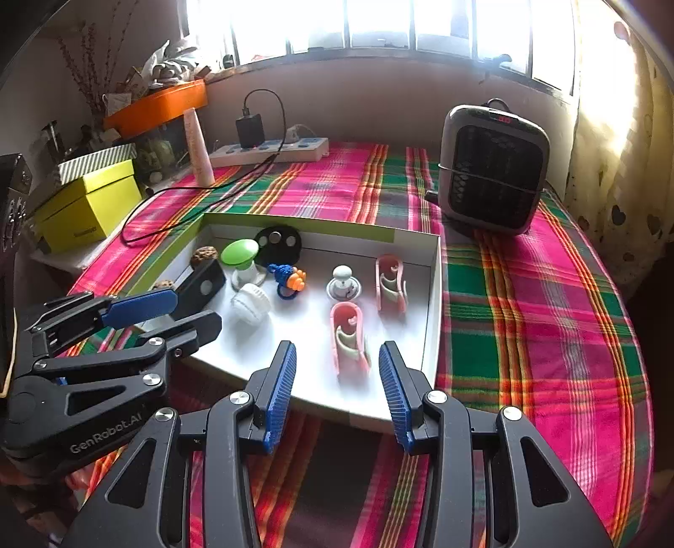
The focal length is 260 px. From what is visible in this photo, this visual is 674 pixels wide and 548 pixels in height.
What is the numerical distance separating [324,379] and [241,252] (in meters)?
0.119

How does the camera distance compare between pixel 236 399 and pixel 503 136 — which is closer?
pixel 236 399

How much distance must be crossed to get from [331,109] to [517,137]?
1.453 feet

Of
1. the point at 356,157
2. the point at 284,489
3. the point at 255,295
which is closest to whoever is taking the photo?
the point at 284,489

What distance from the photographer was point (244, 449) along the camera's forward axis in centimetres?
6.4

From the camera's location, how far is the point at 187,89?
0.390 meters

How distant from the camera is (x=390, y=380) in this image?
0.310ft

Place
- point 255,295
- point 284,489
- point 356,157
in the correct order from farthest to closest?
point 356,157 → point 255,295 → point 284,489

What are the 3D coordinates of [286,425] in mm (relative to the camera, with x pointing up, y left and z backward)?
(-86, 29, -138)

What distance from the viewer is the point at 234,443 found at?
0.057 metres

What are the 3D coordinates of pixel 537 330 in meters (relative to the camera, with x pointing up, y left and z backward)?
(-0.039, -0.166, -0.163)

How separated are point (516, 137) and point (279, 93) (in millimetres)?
526

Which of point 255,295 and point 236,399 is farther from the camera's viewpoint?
point 255,295

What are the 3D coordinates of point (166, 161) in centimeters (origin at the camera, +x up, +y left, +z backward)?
(28.4, 39.5, -46.3)

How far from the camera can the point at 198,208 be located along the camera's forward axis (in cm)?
33.5

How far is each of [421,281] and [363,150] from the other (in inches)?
13.74

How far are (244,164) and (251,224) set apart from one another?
0.935ft

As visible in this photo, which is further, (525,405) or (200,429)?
(525,405)

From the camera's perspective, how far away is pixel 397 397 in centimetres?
8.3

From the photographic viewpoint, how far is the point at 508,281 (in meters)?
0.200

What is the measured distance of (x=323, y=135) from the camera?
0.532m

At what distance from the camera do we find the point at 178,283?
0.224 m

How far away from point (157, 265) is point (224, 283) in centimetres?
7.1
